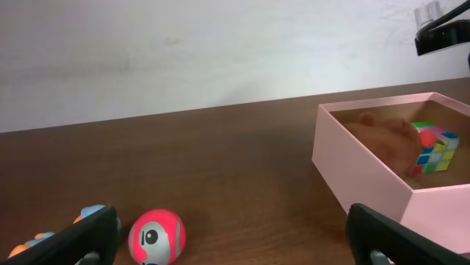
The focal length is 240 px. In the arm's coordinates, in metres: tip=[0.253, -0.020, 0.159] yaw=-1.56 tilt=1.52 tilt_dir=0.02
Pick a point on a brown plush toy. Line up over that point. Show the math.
Brown plush toy: pixel (389, 135)
Going straight down, the gripper lands: below the picture
Offset right in the picture ≈ 0.191 m
Offset up in the picture ≈ 0.197 m
Picture right, in the arm's axes = (cos(yaw), sin(yaw)) = (cos(-1.56), sin(-1.56)) = (0.011, -1.000)
Picture up, in the arm's axes = (-sin(yaw), cos(yaw)) = (1.000, 0.011)
Move = offset right · picture right + offset up · picture up = 0.191 · (0.011, -1.000) + 0.197 · (1.000, 0.011) = (0.199, -0.189) m
New position = tip + move = (0.253, -0.020) + (0.199, -0.189) = (0.452, -0.209) m
Distance to move = √(0.199² + (-0.189)²) = 0.274 m
Lined up before moving (within 0.02 m)? 0.274 ≥ 0.02, so no
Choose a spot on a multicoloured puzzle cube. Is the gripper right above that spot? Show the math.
Multicoloured puzzle cube: pixel (436, 157)
Going straight down, the gripper lands: below the picture
Offset right in the picture ≈ 0.274 m
Offset up in the picture ≈ 0.208 m
Picture right, in the arm's axes = (cos(yaw), sin(yaw)) = (cos(-1.56), sin(-1.56)) = (0.011, -1.000)
Picture up, in the arm's axes = (-sin(yaw), cos(yaw)) = (1.000, 0.011)
Move = offset right · picture right + offset up · picture up = 0.274 · (0.011, -1.000) + 0.208 · (1.000, 0.011) = (0.211, -0.272) m
New position = tip + move = (0.253, -0.020) + (0.211, -0.272) = (0.464, -0.292) m
Distance to move = √(0.211² + (-0.272)²) = 0.344 m
Lined up (within 0.02 m)? 0.344 ≥ 0.02, so no
